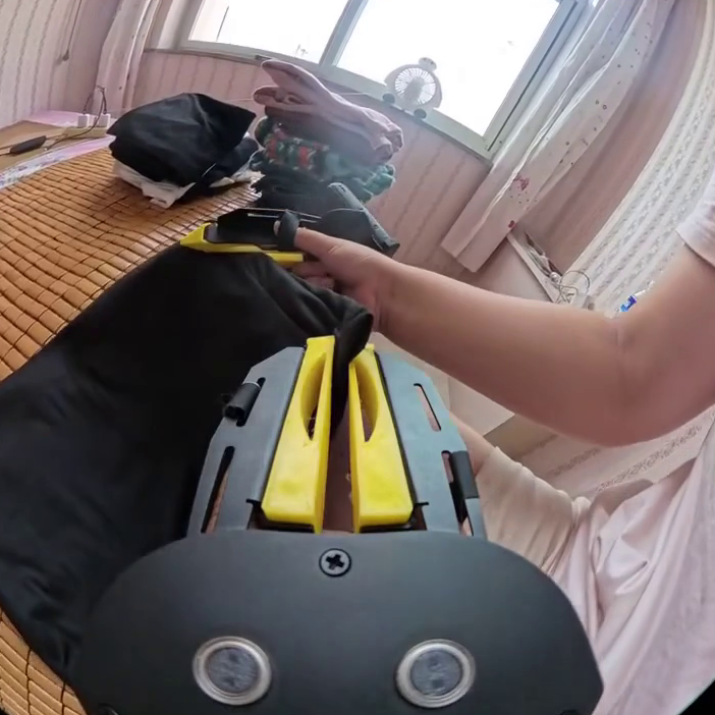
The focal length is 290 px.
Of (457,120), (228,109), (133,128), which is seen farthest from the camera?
(457,120)

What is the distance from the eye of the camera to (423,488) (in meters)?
0.068

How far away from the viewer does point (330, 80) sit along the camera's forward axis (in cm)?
107.7

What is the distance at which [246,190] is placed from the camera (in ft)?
2.068

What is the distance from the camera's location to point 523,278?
44.19 inches

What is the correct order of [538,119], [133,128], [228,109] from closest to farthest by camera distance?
[133,128]
[228,109]
[538,119]

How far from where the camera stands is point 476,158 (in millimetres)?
1211

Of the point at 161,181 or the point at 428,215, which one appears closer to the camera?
the point at 161,181

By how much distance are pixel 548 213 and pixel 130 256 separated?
73.28 inches

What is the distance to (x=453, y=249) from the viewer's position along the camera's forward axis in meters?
1.463

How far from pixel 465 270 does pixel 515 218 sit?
0.429 metres

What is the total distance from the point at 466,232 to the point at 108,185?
60.76 inches

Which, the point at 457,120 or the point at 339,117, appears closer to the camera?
the point at 339,117

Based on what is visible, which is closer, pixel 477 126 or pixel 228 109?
pixel 228 109

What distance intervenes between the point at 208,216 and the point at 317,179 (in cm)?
26.2

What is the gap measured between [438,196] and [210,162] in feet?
4.155

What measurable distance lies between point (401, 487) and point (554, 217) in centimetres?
186.9

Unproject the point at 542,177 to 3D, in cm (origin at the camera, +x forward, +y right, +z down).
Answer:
(109.1, 94.5, -88.4)

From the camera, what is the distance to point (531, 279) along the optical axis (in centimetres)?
106.7

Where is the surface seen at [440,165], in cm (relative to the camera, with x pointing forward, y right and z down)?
(127.3, 45.0, -100.6)

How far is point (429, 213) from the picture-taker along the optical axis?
1.468m

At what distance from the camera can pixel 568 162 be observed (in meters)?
1.008

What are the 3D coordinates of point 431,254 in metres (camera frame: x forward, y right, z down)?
(1.635, 0.452, -0.620)
